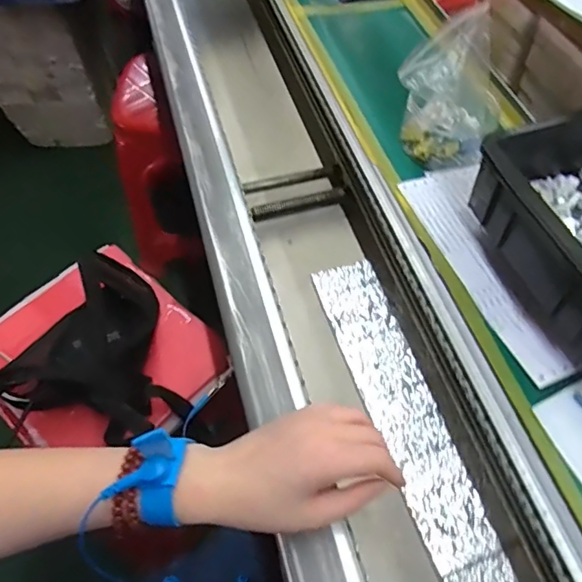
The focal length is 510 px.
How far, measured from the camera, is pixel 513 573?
427 mm

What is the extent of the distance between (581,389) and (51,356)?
0.576 m

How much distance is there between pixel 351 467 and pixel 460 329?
7.20 inches

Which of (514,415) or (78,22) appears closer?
(514,415)

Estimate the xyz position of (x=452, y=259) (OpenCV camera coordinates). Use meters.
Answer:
(0.152, -0.029, 0.470)

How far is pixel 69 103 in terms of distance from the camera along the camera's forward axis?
1.489 m

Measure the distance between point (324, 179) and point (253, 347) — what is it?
12.54 inches

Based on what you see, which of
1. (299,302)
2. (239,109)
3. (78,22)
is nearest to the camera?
(299,302)

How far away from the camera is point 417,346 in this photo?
0.538 m

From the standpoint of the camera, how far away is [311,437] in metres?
0.320

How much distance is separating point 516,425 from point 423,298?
135 millimetres

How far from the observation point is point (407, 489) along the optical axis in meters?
0.465

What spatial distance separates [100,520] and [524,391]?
0.314 m

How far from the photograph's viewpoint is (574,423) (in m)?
0.386

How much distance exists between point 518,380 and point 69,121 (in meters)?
1.544

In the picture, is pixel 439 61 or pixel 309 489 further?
pixel 439 61

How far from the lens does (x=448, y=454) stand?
1.572ft

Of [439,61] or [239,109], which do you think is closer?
[439,61]

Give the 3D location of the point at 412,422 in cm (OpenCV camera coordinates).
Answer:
(12.0, 12.9, 49.7)

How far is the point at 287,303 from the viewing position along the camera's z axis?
0.585 meters

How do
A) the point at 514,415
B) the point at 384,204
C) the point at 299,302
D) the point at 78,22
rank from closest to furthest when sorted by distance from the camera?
the point at 514,415 → the point at 384,204 → the point at 299,302 → the point at 78,22

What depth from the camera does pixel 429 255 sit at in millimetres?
475

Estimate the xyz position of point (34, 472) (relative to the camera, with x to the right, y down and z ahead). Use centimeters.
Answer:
(-15.6, 11.1, 32.3)
